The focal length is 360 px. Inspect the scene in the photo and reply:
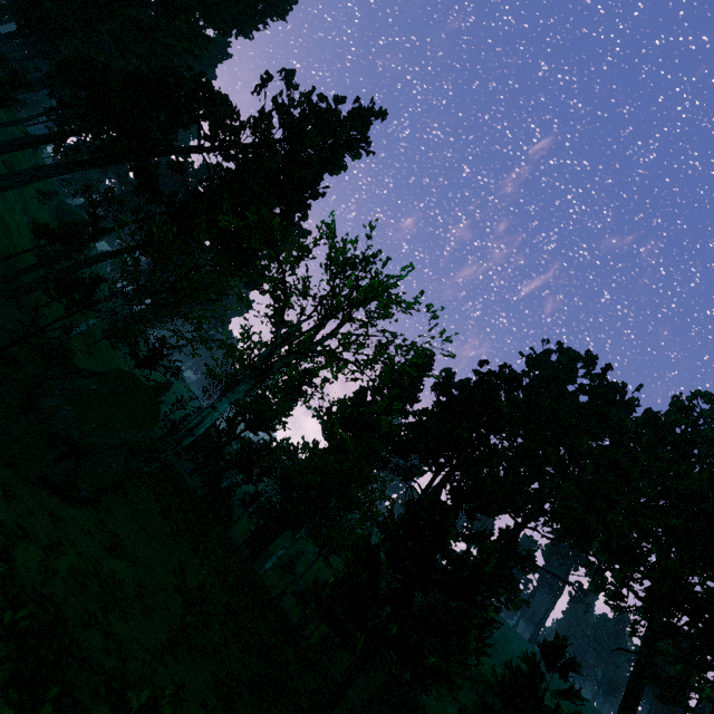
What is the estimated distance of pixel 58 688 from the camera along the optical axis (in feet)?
23.5

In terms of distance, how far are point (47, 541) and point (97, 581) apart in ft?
6.85

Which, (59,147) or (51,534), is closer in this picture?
(51,534)

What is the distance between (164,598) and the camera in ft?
47.5

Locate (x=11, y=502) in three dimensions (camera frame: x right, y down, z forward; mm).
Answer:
(-10624, 4480, 10984)

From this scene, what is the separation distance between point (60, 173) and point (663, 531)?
170ft

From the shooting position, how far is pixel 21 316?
26.1m

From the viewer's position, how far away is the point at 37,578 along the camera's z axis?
9.72 m

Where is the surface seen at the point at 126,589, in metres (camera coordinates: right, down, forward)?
(-8.30, 8.38, 12.87)

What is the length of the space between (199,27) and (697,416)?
3926 inches

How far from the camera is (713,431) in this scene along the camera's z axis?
51688mm

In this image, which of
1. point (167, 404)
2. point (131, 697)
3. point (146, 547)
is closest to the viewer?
point (131, 697)

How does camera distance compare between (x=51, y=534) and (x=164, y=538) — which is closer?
(x=51, y=534)

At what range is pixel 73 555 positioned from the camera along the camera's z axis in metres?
11.7

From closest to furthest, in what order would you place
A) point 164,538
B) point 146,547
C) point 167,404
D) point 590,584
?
point 146,547
point 164,538
point 590,584
point 167,404

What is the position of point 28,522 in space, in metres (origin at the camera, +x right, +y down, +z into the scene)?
(-10.13, 5.11, 11.01)

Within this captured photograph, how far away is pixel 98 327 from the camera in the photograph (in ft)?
186

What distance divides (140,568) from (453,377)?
41.9 meters

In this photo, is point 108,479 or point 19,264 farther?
point 19,264

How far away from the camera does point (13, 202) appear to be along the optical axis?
41.5 meters

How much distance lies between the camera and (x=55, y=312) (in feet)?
132

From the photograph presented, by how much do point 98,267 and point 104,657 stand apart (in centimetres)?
8656

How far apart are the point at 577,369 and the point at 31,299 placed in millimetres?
69706
